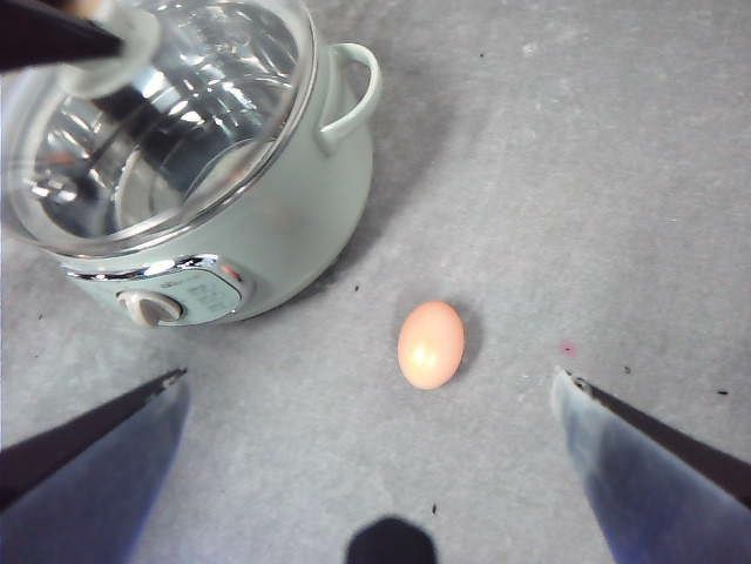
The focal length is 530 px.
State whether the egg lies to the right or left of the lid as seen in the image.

Right.

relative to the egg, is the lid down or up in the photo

Up.

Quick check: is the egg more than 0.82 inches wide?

Yes.

